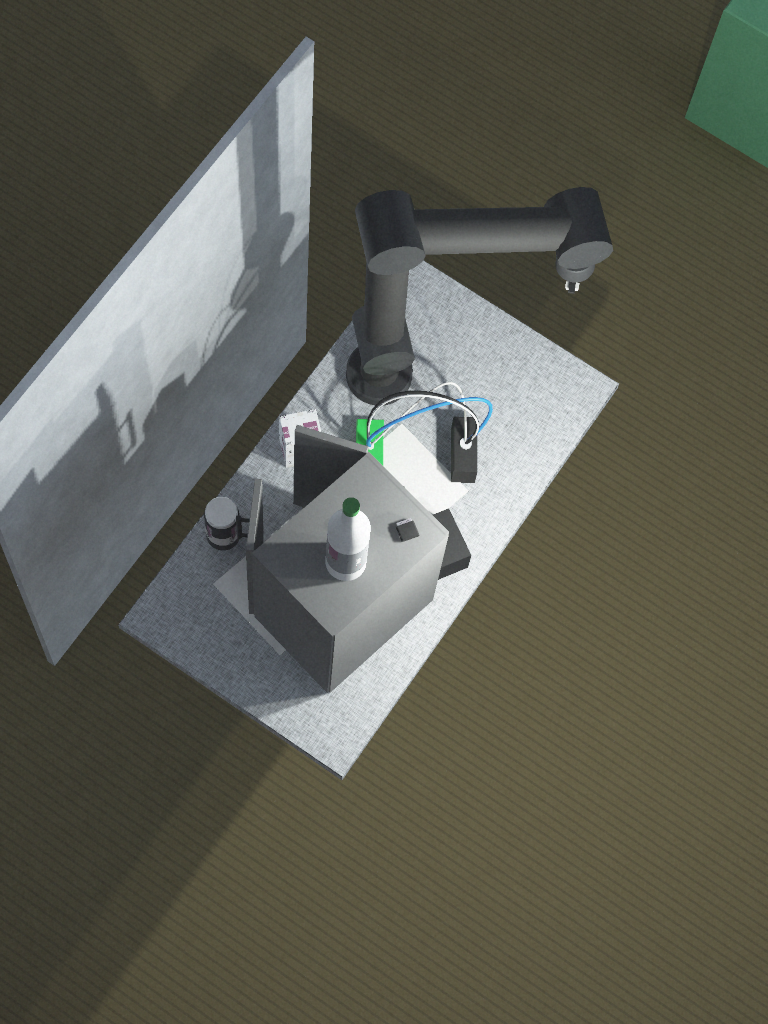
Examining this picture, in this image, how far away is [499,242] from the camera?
12.151 ft

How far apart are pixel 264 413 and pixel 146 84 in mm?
1028

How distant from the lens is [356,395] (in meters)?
4.240

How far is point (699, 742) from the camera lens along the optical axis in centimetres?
488.8

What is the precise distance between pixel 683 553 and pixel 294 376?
1.100 meters

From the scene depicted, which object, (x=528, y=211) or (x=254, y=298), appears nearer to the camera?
(x=528, y=211)

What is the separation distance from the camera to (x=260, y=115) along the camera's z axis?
3.871 meters

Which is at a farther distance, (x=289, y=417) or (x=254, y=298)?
(x=254, y=298)

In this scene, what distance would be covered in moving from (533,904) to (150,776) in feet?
3.170

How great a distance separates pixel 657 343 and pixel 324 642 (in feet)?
6.134

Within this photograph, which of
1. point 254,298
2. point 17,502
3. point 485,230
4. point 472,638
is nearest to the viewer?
point 485,230

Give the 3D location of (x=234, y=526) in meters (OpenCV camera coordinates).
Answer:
(-0.301, 0.029, 4.008)

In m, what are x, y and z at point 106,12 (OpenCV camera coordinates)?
(-0.769, -1.385, 5.519)

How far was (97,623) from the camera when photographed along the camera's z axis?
4.917m

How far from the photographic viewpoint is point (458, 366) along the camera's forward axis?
4.288 meters

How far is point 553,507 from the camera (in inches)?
200.02

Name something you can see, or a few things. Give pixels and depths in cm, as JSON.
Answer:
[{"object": "bottle", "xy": [347, 541], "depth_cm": 349.4}, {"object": "plug", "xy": [407, 530], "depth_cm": 371.0}]

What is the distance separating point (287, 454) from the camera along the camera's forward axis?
411.8 centimetres
